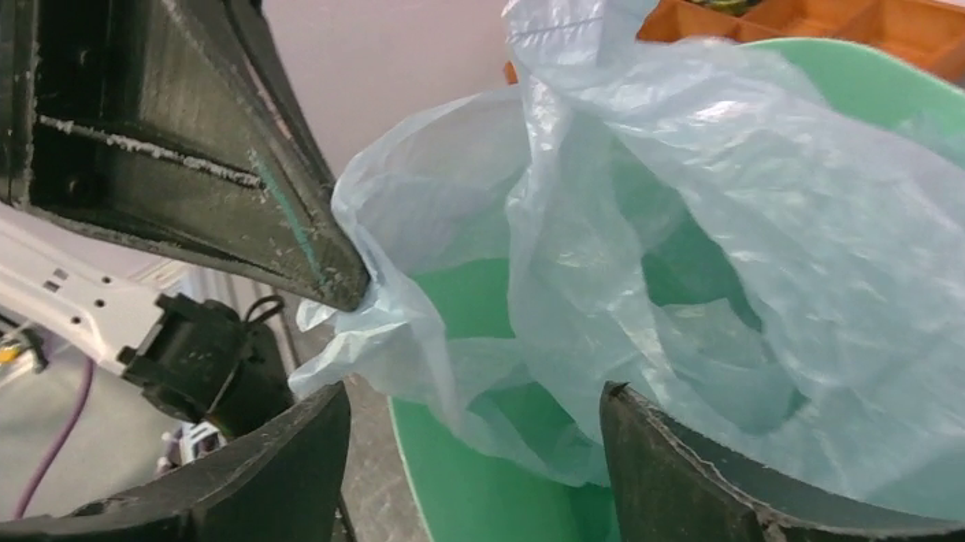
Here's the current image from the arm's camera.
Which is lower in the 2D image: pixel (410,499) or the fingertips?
Pixel (410,499).
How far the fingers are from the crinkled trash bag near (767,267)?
78 mm.
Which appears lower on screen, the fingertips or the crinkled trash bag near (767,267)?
The fingertips.
